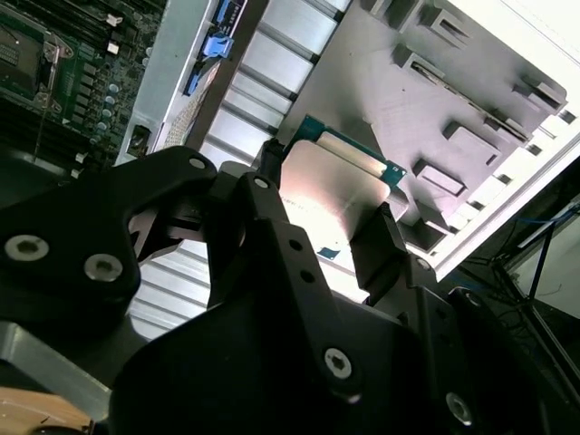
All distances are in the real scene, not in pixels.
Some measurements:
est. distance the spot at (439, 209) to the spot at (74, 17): 395 mm.
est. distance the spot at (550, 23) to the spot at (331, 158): 291 mm.
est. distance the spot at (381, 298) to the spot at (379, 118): 261 mm.
